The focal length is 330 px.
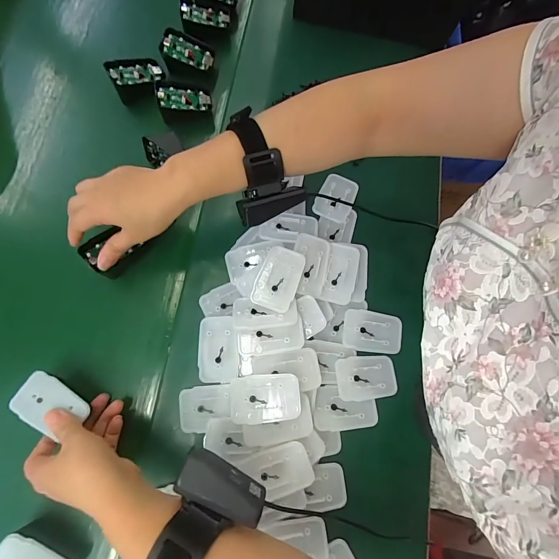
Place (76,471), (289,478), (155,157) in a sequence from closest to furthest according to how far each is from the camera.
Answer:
(76,471), (289,478), (155,157)

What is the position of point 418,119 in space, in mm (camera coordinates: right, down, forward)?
(116, -133, 278)

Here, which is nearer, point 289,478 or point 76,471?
point 76,471

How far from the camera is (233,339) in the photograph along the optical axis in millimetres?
364

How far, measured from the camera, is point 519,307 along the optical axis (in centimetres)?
21.8

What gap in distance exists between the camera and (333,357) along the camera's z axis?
1.202 feet

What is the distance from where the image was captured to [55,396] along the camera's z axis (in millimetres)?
327

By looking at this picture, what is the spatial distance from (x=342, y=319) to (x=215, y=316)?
14.5 cm

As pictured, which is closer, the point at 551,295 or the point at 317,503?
the point at 551,295

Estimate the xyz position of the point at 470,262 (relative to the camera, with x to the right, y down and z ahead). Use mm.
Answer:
(136, -12, 238)

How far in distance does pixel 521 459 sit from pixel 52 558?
390mm

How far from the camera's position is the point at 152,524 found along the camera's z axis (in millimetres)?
246

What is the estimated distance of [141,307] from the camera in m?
0.88

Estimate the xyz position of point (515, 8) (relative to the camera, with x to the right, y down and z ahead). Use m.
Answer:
(0.387, -0.444, 0.547)

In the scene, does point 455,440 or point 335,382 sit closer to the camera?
point 455,440

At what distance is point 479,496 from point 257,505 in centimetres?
15.4

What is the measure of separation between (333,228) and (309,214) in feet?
0.11

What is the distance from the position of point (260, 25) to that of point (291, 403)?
0.51 meters

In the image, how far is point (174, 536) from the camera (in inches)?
9.31

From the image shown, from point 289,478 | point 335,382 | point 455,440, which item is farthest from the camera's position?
point 335,382

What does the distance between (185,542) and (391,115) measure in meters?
0.36

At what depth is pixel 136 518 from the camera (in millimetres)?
247

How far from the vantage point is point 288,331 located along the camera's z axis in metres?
0.35
